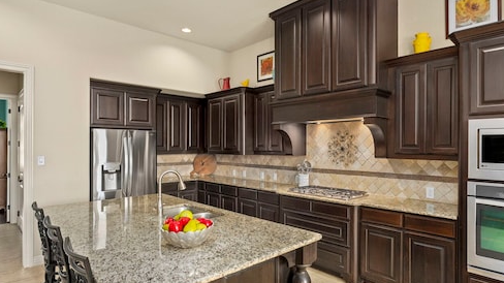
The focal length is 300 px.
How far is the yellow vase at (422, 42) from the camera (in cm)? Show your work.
Edge pixels: (422, 32), (422, 52)
Actual span ≈ 20.4 cm
Apparent span = 52 - 32 = 20 px
Distance = focal length × actual span / apparent span = 300 × 20.4 / 20 = 306.0 cm
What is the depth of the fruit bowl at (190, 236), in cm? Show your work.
Edge pixels: (161, 232), (212, 229)
Actual span ≈ 28.2 cm
Apparent span = √((212 - 161)² + (232 - 229)²) = 51 px
Distance = focal length × actual span / apparent span = 300 × 28.2 / 51 = 165.9 cm
